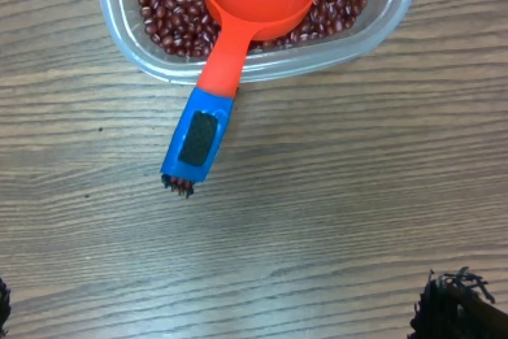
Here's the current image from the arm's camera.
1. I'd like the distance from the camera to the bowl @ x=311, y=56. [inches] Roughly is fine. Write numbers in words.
nine inches
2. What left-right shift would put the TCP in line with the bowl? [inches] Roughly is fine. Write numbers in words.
right by two inches
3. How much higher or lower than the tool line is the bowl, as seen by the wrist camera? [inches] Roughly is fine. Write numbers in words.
up by one inch
